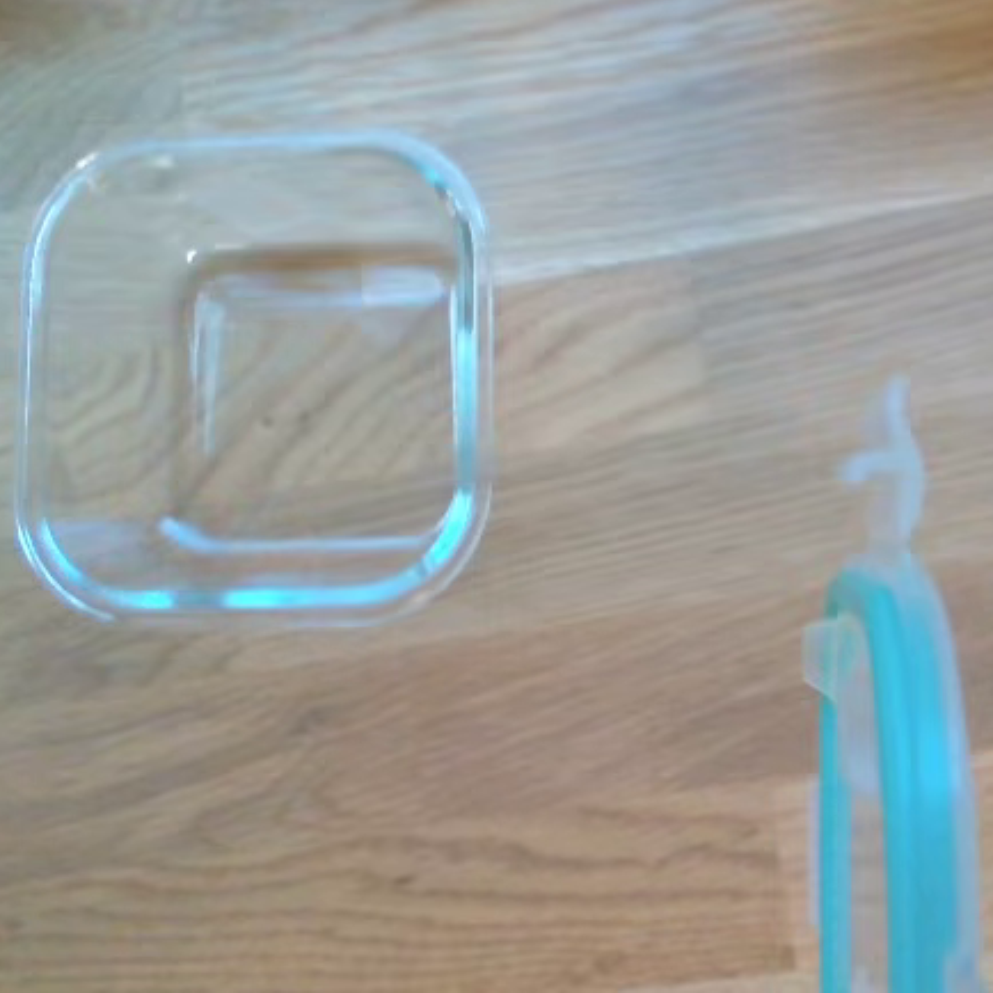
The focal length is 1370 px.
camera-to-food container seen at (252, 376) distance (m) = 0.42
the food container seen at (252, 376) est. width (m) = 0.15
